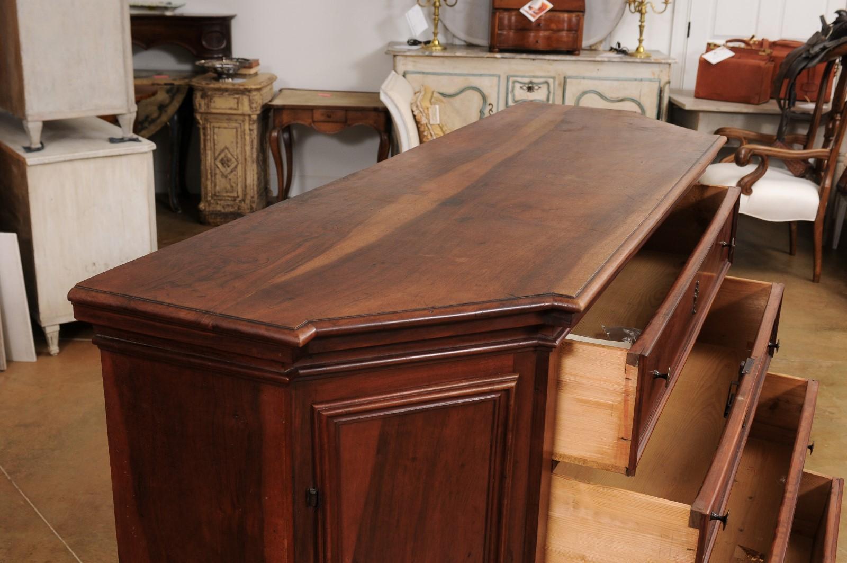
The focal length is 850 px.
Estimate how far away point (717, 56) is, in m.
4.844
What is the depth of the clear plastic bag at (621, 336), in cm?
194.7
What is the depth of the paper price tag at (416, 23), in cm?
508.2
